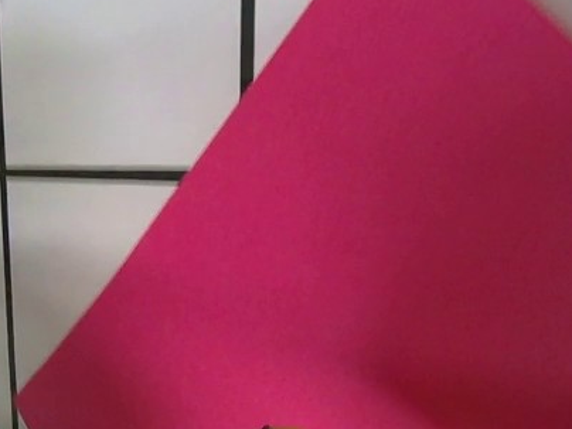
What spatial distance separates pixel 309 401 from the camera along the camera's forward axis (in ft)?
0.407

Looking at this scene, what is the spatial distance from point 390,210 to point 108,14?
0.318 ft

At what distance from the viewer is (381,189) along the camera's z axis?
0.365ft

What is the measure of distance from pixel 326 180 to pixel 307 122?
12 millimetres

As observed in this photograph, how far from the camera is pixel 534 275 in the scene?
0.098 meters

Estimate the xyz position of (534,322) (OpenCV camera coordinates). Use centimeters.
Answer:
(4.3, 1.9, 9.8)

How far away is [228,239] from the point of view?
12.9cm

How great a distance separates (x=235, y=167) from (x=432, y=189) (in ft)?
0.143

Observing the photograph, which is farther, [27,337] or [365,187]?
[27,337]

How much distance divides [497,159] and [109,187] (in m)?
0.103

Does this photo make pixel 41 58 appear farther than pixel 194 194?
Yes

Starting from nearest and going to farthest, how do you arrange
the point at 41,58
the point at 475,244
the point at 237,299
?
1. the point at 475,244
2. the point at 237,299
3. the point at 41,58

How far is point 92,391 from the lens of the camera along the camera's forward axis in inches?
6.54

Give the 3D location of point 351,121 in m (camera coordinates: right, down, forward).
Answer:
(0.013, -0.018, 0.113)

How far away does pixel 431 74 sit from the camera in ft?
0.349

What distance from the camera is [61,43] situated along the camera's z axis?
0.164m

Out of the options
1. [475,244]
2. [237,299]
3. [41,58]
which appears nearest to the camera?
[475,244]

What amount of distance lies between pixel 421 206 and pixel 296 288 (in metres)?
0.033

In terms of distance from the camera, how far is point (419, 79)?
107 millimetres

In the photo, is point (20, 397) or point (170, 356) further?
point (20, 397)

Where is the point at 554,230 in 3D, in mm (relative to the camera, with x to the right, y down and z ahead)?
(45, 3, 97)

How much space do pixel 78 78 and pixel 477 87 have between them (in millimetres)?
112

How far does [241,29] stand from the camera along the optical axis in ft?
0.432
